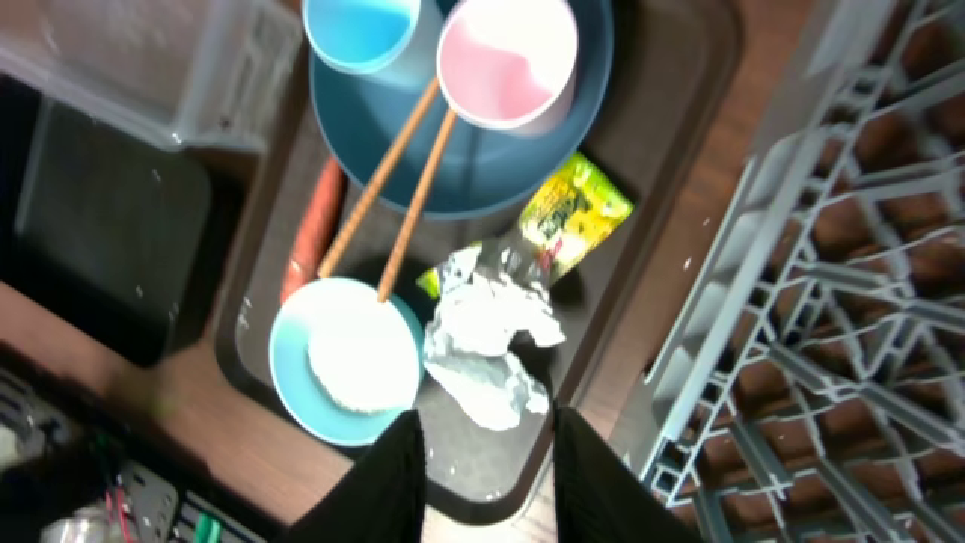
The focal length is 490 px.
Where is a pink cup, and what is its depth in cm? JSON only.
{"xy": [510, 38], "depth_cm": 26.7}
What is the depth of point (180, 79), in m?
0.432
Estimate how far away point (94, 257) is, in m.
0.474
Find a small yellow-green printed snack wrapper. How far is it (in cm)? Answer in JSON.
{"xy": [578, 208], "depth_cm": 32.7}
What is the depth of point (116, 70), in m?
0.454
